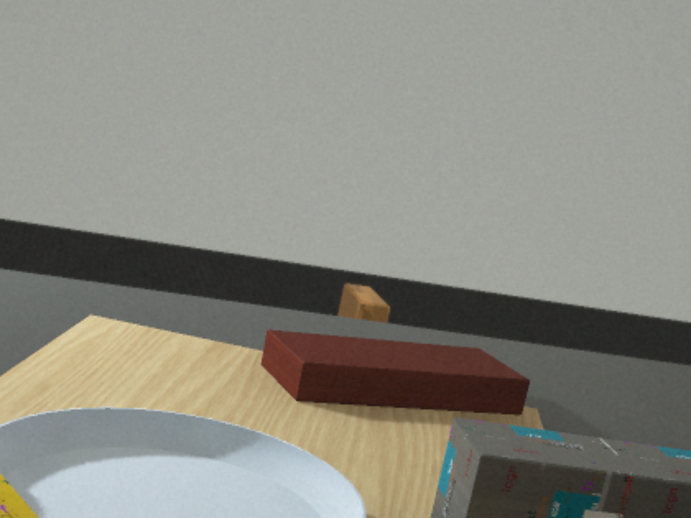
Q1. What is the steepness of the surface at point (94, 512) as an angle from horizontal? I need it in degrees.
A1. 0 degrees

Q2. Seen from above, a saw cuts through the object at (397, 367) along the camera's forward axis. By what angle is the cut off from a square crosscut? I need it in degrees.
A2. 22 degrees

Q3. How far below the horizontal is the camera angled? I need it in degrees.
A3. 10 degrees

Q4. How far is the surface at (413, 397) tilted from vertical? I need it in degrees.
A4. 0 degrees

